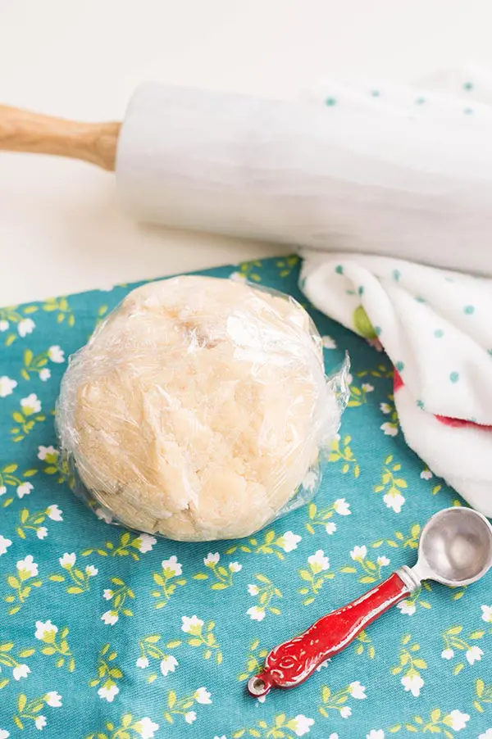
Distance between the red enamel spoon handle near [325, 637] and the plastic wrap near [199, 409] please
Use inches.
3.9
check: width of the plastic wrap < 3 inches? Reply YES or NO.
NO
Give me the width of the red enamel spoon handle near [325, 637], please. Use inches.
0.5
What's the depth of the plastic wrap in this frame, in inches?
17.3
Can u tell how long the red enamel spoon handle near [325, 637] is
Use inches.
2.8
